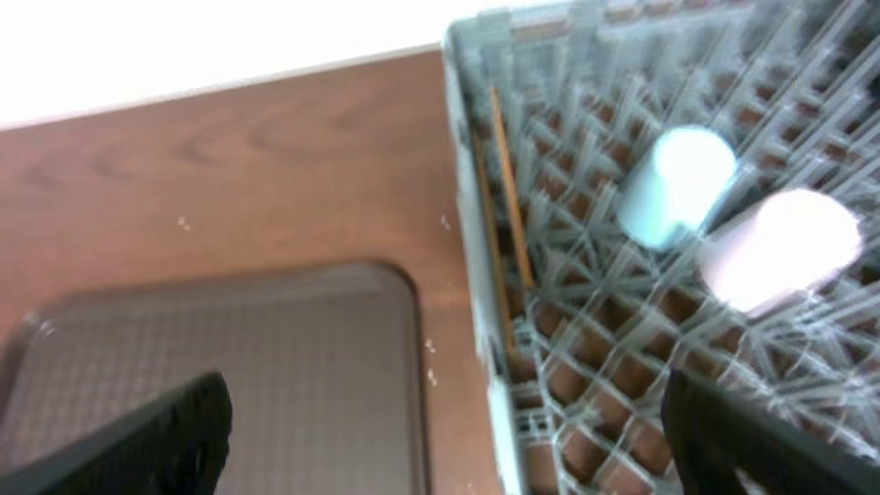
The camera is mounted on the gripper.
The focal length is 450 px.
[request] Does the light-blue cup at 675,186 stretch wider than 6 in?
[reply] No.
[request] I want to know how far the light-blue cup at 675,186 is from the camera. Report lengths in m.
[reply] Depth: 0.323 m.
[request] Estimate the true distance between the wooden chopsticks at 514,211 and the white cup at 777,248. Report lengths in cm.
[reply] approx 20.4 cm
